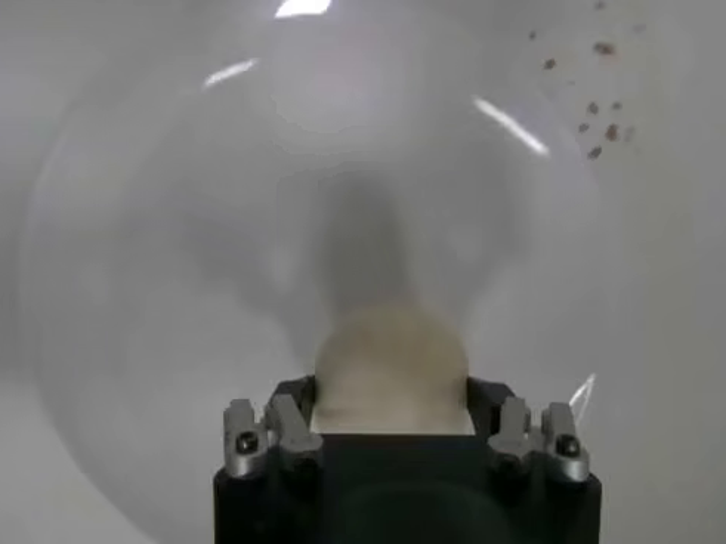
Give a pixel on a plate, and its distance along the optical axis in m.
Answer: (154, 297), 0.26 m
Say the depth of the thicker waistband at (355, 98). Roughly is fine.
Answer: not in this picture
